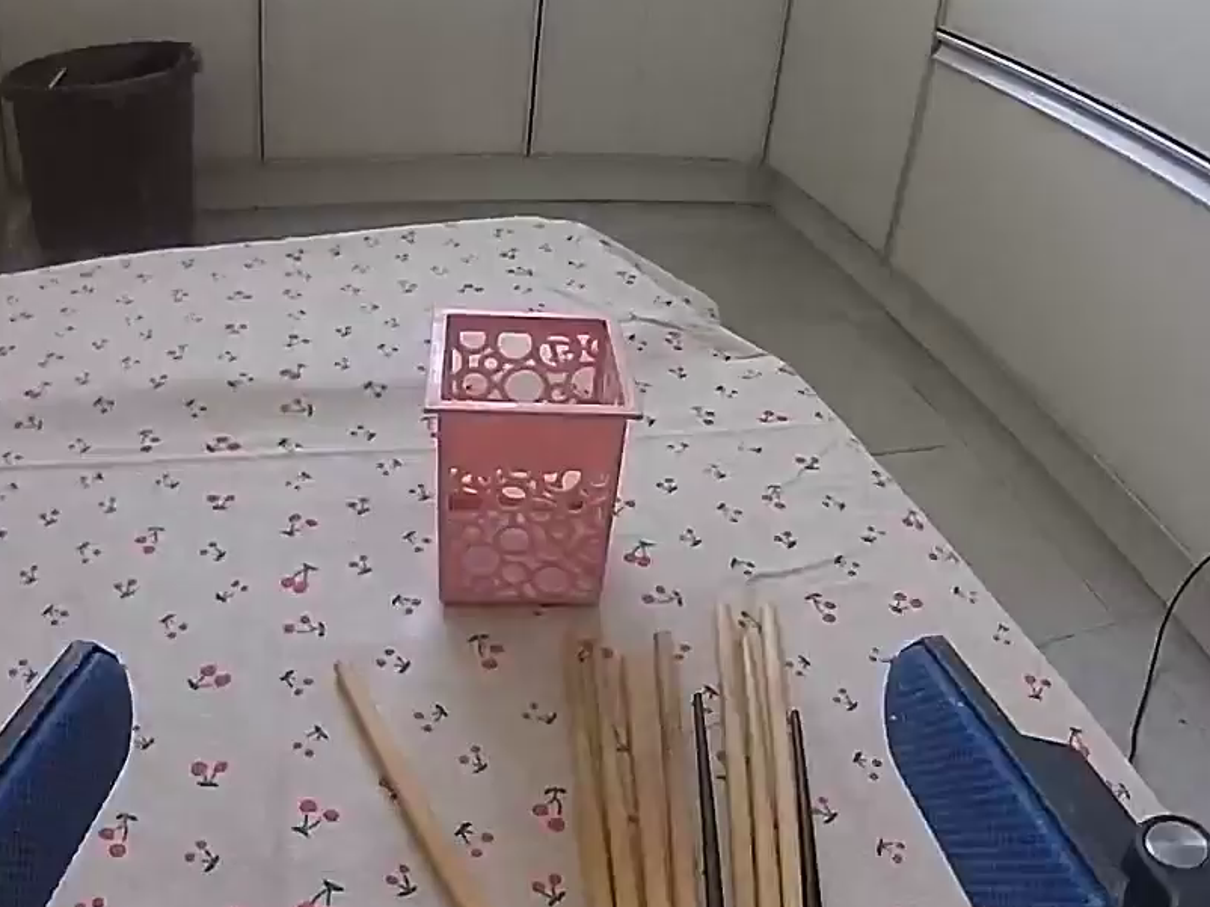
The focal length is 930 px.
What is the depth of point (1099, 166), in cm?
77.6
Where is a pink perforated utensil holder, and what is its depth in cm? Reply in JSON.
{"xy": [534, 406], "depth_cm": 33.0}
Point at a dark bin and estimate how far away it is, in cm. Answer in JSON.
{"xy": [107, 119], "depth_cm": 96.0}
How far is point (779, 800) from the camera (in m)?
0.30
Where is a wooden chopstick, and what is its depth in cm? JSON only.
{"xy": [459, 889], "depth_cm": 27.0}
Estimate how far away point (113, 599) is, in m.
0.36
